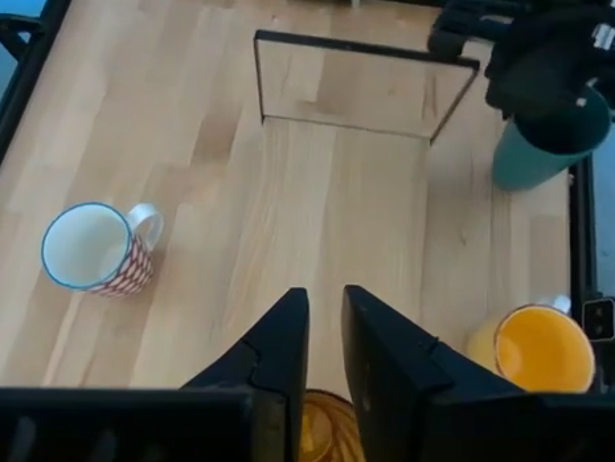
Q1. I want to know how far the point at (x=561, y=388) is from the camera.
A1. 38.6 centimetres

Q2. How far is the point at (x=177, y=46) from where the picture was taken?
A2. 59.2 centimetres

Q3. Measured from the camera, is the point at (x=267, y=159) farther than the point at (x=439, y=355)? (Y/N)
A3. Y

Q4. Which has the larger distance to the camera, the point at (x=304, y=305) or the point at (x=7, y=249)?
A4. the point at (x=7, y=249)

Q5. From the point at (x=561, y=388), how far is the point at (x=267, y=159)?
A5. 39.1 centimetres

Q6. Estimate how far the point at (x=7, y=249) lies from the point at (x=177, y=46) in the physical scene.
A6. 34.7 centimetres

Q7. Depth estimate for the point at (x=20, y=215), please.
A7. 50.5 centimetres

Q8. distance from the point at (x=304, y=305) to the point at (x=439, y=355)?
A8. 3.3 centimetres

